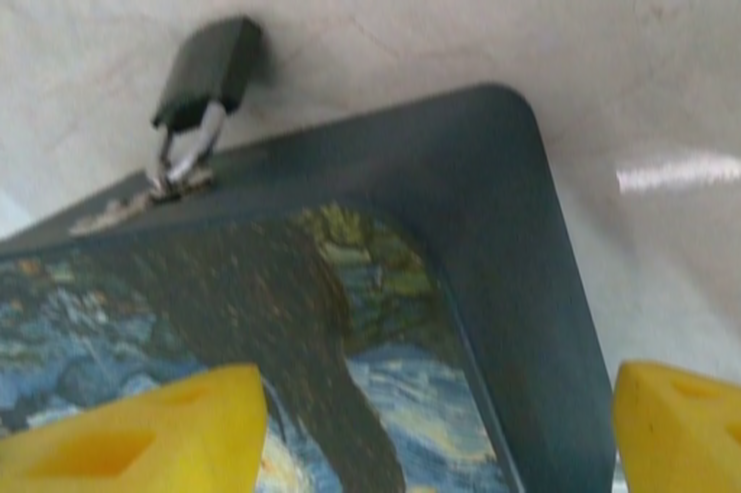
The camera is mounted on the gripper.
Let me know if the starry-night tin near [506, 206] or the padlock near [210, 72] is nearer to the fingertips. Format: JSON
{"estimate": "starry-night tin"}
